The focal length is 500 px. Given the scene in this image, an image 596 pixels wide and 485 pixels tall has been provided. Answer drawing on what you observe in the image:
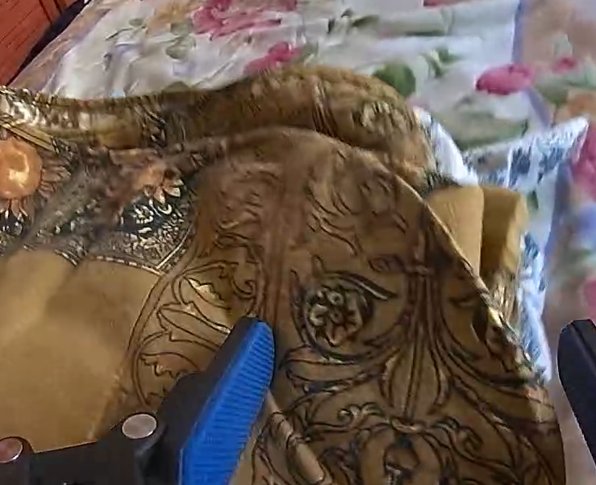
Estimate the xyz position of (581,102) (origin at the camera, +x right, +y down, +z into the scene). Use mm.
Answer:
(350, -175, 539)

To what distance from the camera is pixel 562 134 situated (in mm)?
502

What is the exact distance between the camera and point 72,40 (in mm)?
1093

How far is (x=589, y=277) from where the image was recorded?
0.415 m

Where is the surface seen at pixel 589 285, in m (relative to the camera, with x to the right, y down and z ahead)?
(0.268, 0.045, 0.411)

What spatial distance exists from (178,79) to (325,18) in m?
0.281

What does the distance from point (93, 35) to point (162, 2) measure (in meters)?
0.189

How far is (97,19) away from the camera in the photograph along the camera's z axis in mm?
1140

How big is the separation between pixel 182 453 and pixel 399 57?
701 millimetres

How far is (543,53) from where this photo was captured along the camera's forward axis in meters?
0.616

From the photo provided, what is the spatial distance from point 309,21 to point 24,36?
84.7 centimetres

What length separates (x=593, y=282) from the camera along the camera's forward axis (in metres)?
0.411

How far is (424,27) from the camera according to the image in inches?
28.68

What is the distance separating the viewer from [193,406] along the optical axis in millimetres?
92

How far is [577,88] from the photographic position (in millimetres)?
556

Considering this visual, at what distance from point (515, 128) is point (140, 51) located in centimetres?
77.0

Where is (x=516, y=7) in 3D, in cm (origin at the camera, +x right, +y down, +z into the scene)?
(34.3, -38.5, 70.0)
